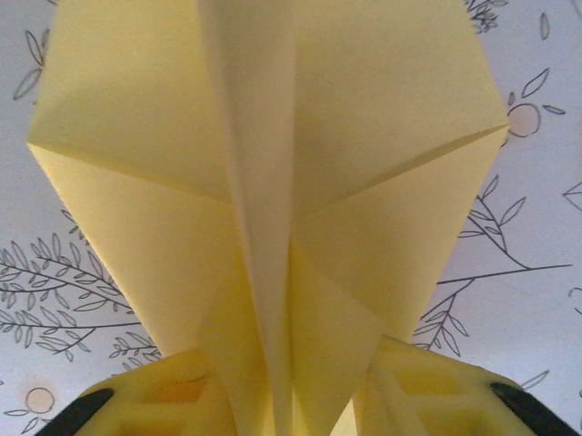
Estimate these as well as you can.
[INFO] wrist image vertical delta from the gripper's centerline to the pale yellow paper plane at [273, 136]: 0.052 m up.
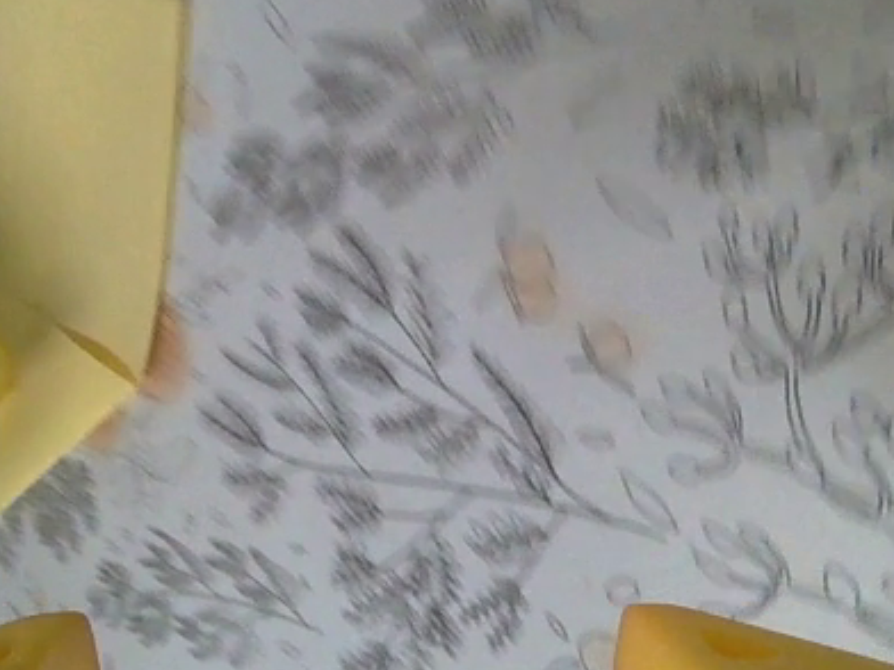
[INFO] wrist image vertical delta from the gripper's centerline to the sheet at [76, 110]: 0.018 m up.
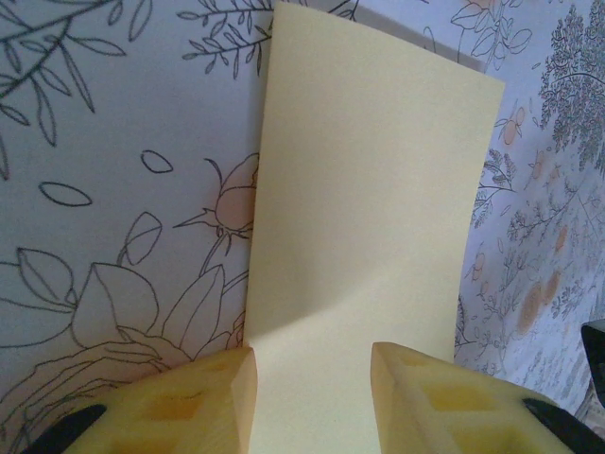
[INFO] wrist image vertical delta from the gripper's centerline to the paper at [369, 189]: 0.035 m up.
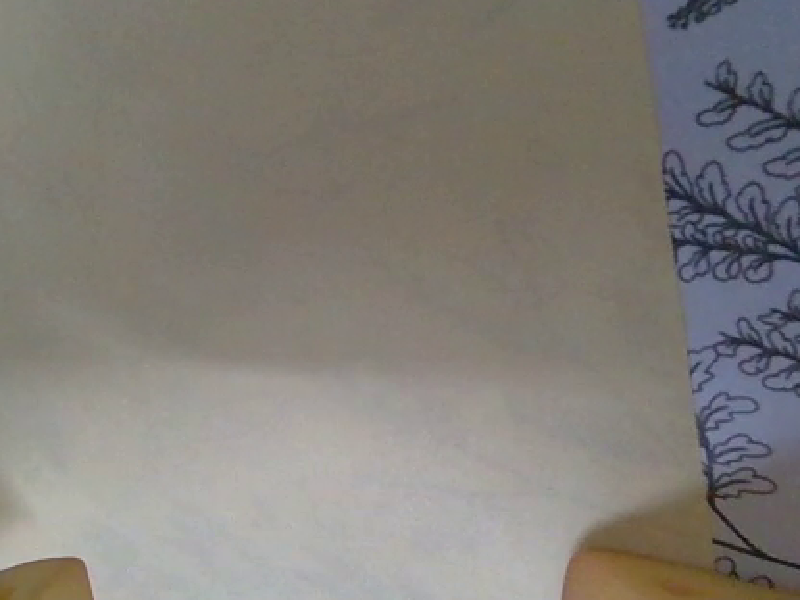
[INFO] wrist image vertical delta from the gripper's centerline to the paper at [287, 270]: 0.034 m up.
